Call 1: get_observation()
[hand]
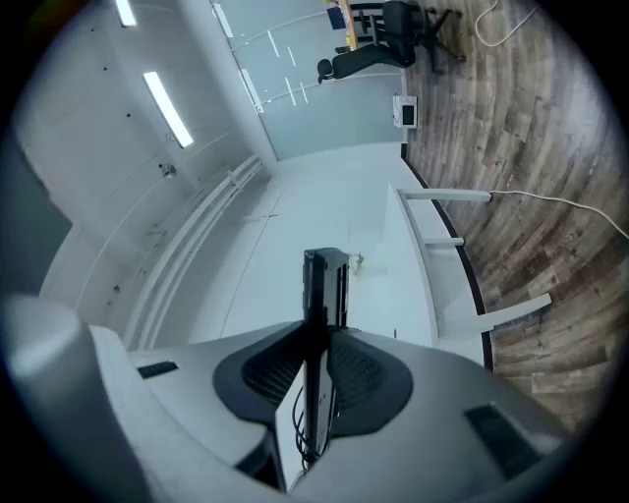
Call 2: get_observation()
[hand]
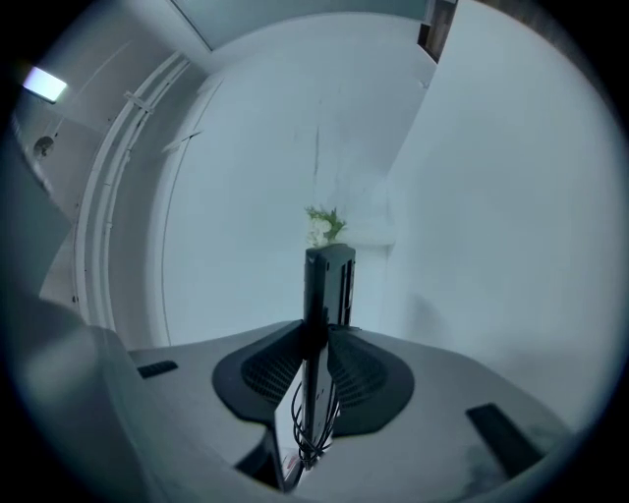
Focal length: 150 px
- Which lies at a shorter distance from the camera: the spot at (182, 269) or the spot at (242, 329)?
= spot at (242, 329)
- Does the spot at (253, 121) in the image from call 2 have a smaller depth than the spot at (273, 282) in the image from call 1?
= Yep.
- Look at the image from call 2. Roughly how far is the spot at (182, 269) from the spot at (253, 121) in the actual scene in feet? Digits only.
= 3.5
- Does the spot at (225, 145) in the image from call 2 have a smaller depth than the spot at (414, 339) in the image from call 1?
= Nope.
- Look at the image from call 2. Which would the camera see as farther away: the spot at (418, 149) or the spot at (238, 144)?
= spot at (238, 144)
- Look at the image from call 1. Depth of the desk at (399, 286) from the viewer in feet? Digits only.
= 2.5
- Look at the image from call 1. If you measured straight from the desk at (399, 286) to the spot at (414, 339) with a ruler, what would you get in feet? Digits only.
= 1.1
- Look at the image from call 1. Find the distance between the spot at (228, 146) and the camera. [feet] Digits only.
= 8.5
